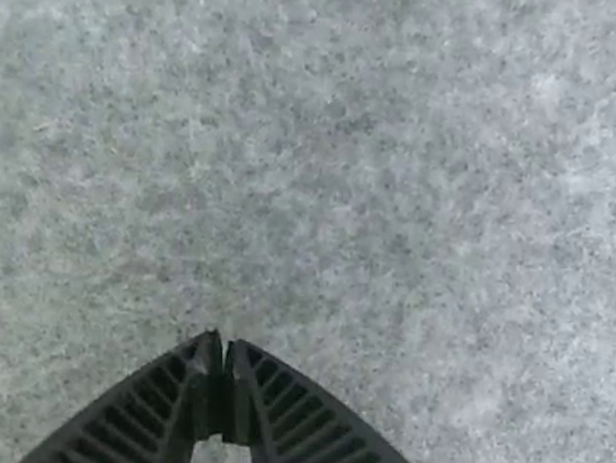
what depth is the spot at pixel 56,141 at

Roughly 13.5 centimeters

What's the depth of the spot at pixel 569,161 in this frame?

Roughly 16.6 centimeters

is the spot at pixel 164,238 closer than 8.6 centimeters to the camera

No

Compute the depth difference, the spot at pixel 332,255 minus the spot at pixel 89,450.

Roughly 5.5 centimeters

